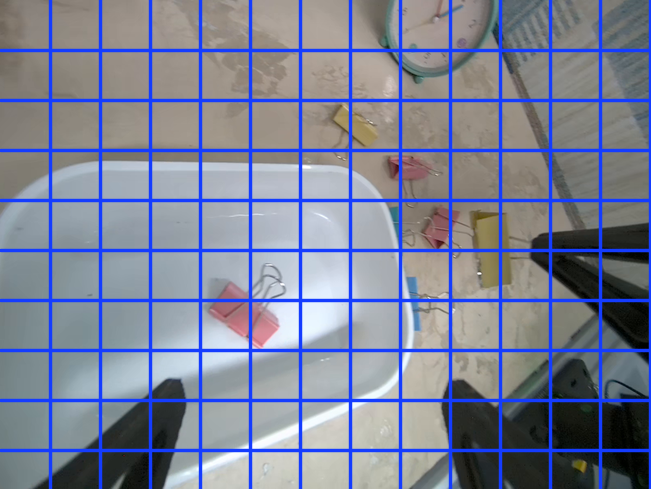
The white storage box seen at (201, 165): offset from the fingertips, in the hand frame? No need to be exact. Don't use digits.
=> Seven centimetres left, then five centimetres up, then eleven centimetres forward.
